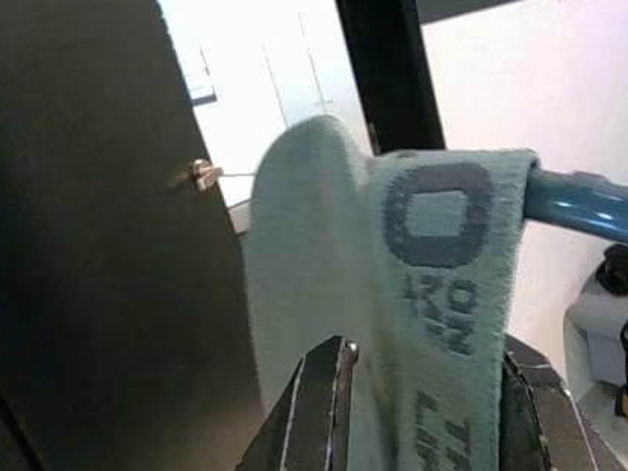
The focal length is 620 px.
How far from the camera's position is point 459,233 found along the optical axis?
82 millimetres

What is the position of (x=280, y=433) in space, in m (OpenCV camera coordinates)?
(-0.004, 0.026, 0.078)

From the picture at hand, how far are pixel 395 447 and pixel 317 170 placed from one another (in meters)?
0.052

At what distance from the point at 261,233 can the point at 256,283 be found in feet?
0.042

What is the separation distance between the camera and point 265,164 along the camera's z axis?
0.132 metres

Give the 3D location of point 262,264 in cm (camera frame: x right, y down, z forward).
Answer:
(-1.1, 0.7, 13.7)

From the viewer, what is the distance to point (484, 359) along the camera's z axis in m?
0.079

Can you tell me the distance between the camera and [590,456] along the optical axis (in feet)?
0.225

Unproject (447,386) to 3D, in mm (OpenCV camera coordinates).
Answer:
(19, 22, 85)

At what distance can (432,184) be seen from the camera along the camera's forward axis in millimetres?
87

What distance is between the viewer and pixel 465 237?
8.2 cm

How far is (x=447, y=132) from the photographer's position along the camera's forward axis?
1.074 meters

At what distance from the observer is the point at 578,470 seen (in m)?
0.067

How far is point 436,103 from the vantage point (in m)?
1.064
